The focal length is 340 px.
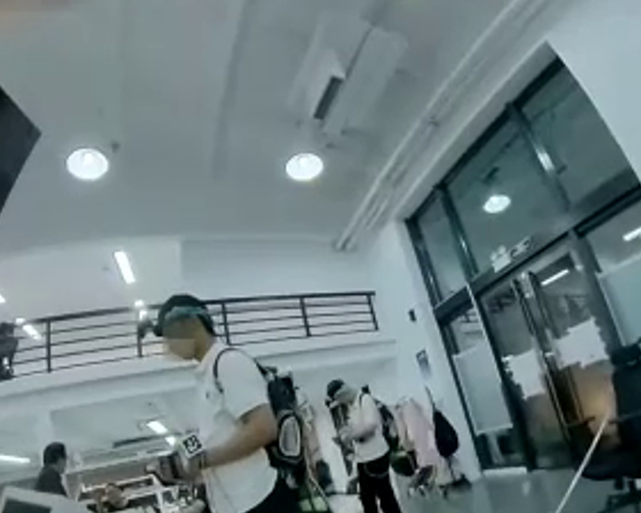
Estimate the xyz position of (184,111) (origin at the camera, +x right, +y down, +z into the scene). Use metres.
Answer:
(-1.957, -2.086, 5.170)

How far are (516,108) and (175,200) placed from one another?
5.23 metres

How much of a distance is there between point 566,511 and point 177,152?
6698 millimetres

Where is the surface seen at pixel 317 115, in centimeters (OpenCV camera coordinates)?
(-8.9, -171.6, 443.6)

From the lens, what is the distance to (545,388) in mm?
3196

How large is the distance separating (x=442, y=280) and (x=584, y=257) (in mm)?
2426

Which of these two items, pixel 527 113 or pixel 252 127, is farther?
pixel 252 127

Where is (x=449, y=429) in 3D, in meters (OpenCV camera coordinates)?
(1.606, 2.196, 3.836)

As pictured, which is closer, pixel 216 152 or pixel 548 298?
pixel 548 298

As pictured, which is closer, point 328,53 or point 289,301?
point 328,53

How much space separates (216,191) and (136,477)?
4590 millimetres

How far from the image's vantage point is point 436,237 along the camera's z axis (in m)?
5.48

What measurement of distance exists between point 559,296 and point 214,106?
205.35 inches

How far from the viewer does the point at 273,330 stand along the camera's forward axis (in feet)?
17.83

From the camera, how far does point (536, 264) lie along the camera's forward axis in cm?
359.6

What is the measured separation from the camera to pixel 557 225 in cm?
330.8

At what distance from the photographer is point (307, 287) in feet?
19.59

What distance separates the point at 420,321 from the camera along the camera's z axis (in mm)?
4932

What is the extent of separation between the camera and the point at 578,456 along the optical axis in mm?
2590

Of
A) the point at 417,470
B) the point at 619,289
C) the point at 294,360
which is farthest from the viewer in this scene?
the point at 294,360

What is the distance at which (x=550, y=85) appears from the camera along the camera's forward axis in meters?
3.61

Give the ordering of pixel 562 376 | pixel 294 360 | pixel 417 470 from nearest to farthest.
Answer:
pixel 562 376
pixel 417 470
pixel 294 360

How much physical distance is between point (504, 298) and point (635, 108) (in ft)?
8.63
